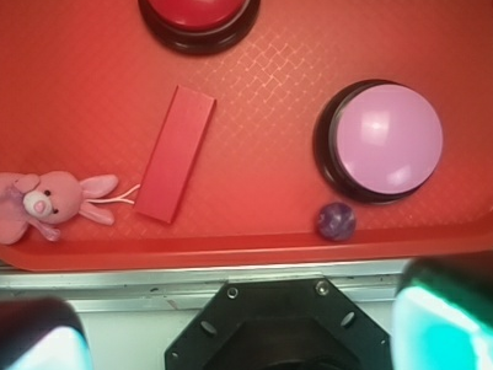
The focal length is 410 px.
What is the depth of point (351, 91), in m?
0.270
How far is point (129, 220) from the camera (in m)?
0.286
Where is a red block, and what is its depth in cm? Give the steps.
Position in the image: (182, 134)
Edge pixels: (151, 217), (197, 92)
Apparent span = √((197 − 151)² + (217 − 92)²) = 133 px
Physical span ≈ 9.0 cm
Distance from the camera = focal length × physical span ÷ apparent span = 410 × 9.0 ÷ 133 = 27.7 cm
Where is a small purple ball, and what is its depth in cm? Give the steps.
Position in the image: (337, 216)
Edge pixels: (317, 221), (355, 221)
Apparent span = 355 − 317 = 38 px
Physical span ≈ 2.5 cm
Distance from the camera = focal length × physical span ÷ apparent span = 410 × 2.5 ÷ 38 = 27.0 cm
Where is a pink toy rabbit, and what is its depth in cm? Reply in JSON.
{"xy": [37, 200], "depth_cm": 25.3}
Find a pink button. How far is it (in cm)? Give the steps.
Position in the image: (390, 133)
Edge pixels: (350, 100), (427, 178)
Apparent span = √((427 − 350)² + (178 − 100)²) = 110 px
Physical span ≈ 7.1 cm
Distance from the camera = focal length × physical span ÷ apparent span = 410 × 7.1 ÷ 110 = 26.5 cm
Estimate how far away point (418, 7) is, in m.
0.291
